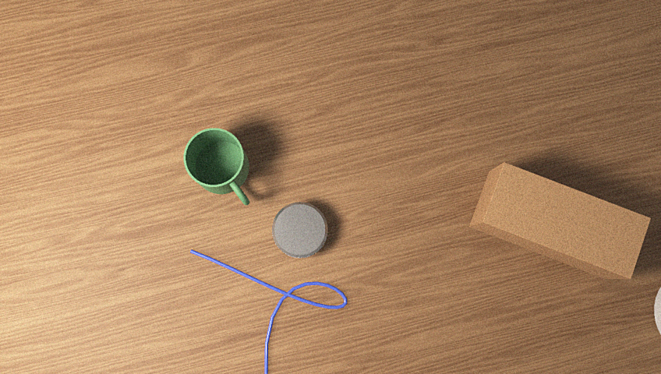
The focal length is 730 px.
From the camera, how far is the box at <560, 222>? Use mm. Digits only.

1058

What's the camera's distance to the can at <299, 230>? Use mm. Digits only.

1109

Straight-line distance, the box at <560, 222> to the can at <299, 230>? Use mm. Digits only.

383

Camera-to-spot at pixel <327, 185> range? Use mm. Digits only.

1154

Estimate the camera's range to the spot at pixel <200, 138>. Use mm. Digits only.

1092

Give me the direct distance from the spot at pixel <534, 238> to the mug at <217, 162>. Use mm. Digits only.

494

